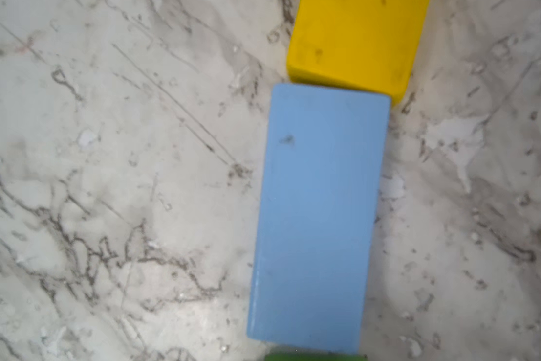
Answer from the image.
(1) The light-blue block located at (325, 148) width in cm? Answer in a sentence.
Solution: It measures about 2.8 cm.
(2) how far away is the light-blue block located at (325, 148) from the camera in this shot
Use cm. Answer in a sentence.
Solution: It's roughly 8.0 cm from the lens.
